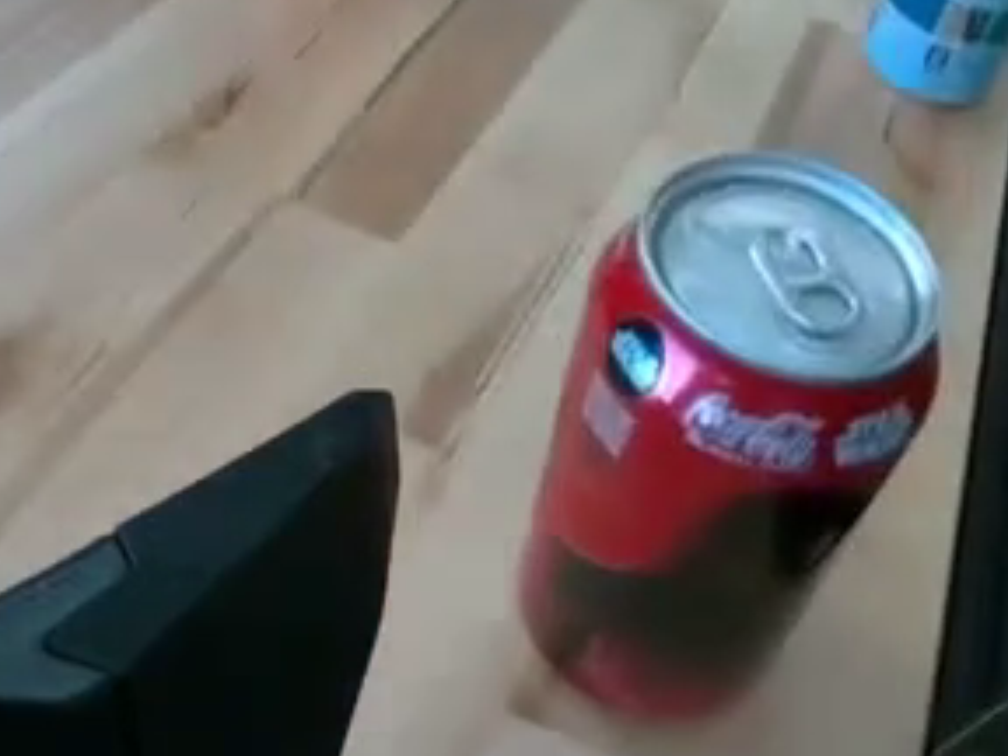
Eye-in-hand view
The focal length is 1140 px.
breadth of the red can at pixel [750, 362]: 5.8 centimeters.
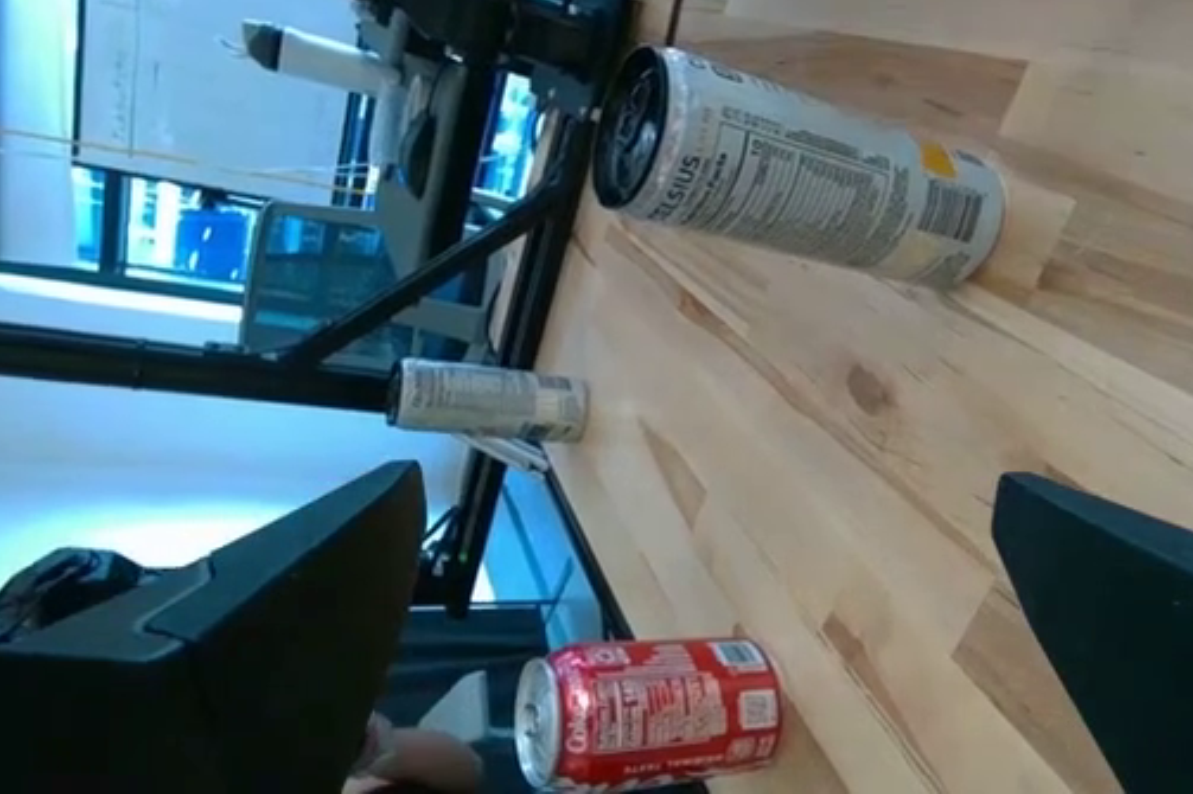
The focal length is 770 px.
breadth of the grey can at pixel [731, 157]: 5.2 centimeters.
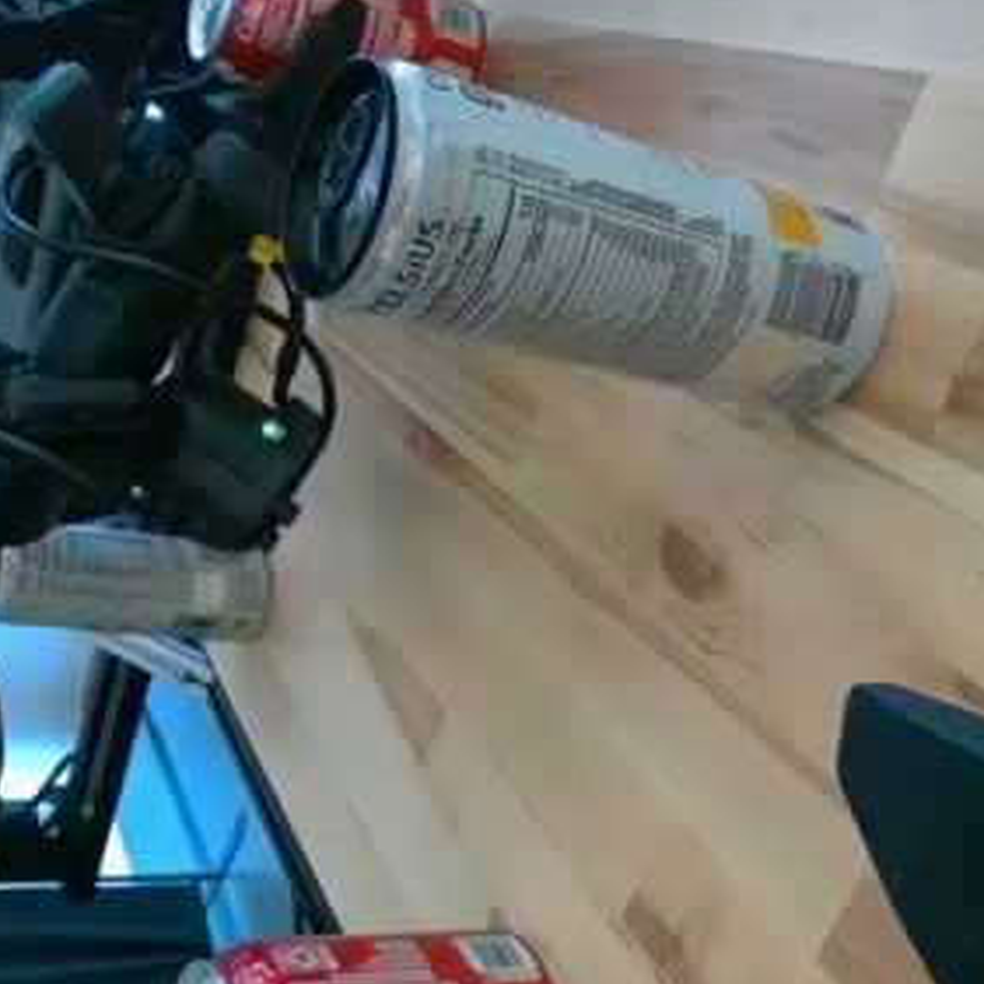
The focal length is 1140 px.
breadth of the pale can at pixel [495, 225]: 5.3 centimeters.
